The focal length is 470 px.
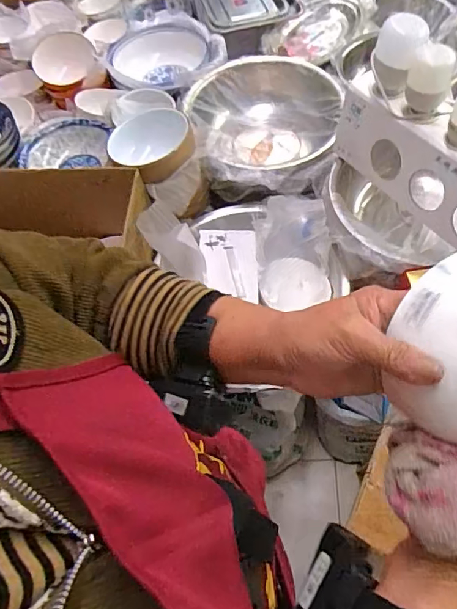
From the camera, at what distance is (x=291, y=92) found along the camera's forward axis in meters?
1.099

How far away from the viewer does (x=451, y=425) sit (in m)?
0.292

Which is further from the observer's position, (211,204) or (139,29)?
(139,29)

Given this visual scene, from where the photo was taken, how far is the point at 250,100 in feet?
3.666

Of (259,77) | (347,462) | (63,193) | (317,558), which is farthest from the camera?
(347,462)

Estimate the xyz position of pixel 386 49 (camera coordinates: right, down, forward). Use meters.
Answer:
(0.264, -0.422, 0.752)

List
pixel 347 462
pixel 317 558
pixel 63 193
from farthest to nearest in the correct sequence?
pixel 347 462 → pixel 63 193 → pixel 317 558

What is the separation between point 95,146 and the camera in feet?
3.376

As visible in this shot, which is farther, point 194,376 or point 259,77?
point 259,77

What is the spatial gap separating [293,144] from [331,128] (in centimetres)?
15.1

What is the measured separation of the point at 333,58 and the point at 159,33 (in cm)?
44.8

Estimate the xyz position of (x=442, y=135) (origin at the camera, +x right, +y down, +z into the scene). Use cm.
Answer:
(35.1, -27.6, 73.3)

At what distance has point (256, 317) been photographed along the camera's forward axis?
0.348 metres

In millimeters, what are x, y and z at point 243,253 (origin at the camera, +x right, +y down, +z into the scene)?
(32, -96, 891)

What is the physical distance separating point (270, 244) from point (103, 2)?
0.893 m

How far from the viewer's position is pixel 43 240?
1.270ft

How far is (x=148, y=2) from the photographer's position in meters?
1.326

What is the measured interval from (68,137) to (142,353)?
804mm

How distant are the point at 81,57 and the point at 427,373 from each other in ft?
3.772

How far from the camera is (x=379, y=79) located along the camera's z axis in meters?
0.795

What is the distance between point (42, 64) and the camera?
115.5 centimetres

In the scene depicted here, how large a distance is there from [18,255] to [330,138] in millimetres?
811

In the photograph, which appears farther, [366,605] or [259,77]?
[259,77]
